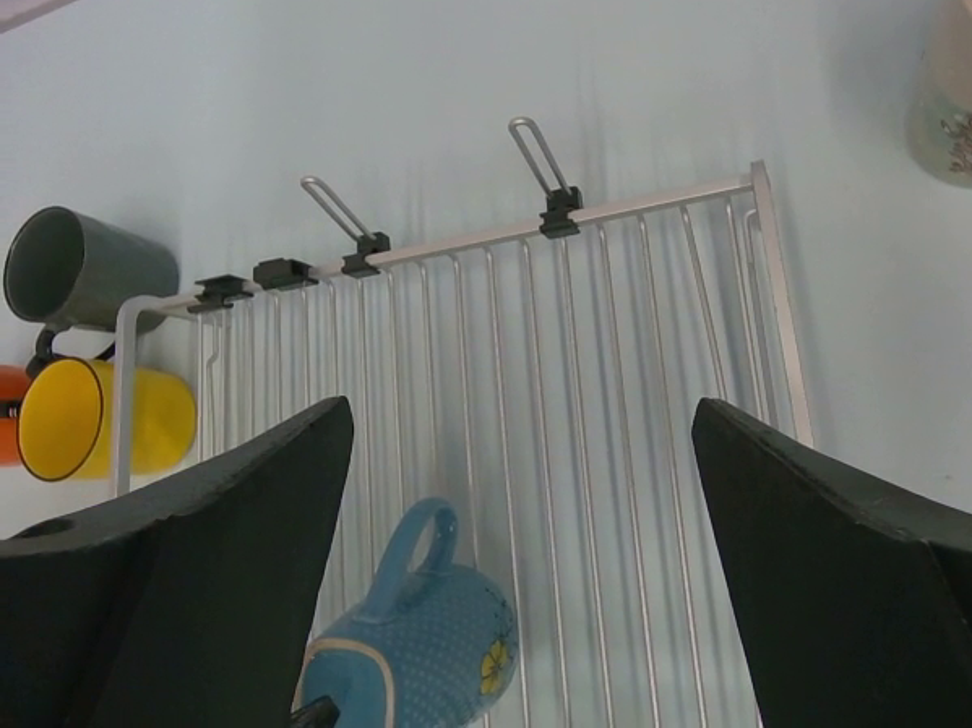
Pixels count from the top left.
For the fingers to line up with the blue mug at x=419, y=655, the hand should shift 0.05 m left.
